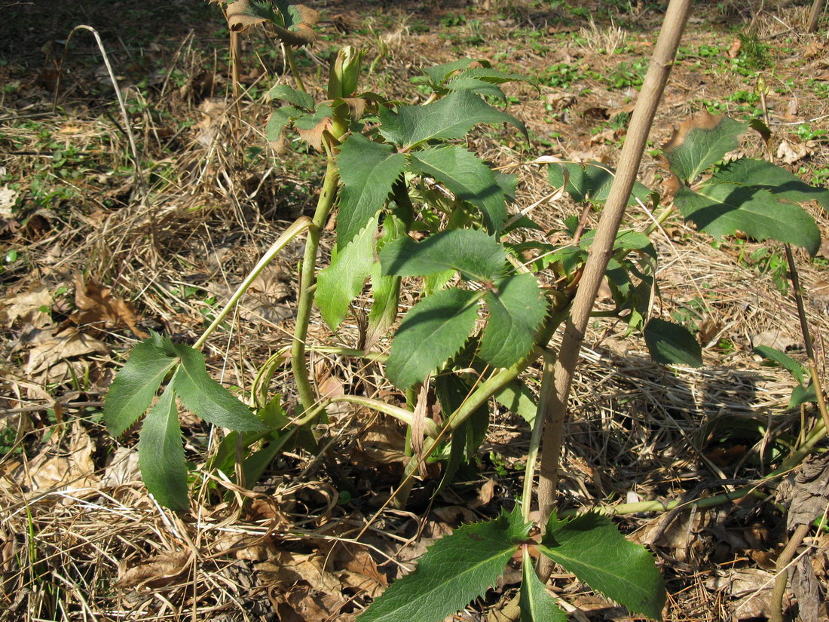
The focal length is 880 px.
1. What's the end-to-end length of the small green leaflet seen at x=441, y=118?
A. 90 mm
B. 157 mm
A
2. From the camera's point of view, is the green serrated leaf seen at x=747, y=215 or the green plant stem seen at x=308, y=283 farther away?
A. the green plant stem
B. the green serrated leaf
A
3. Actual length of the green serrated leaf seen at x=747, y=215, please.
A. 149 mm
B. 37 mm
C. 93 mm
D. 59 mm
C
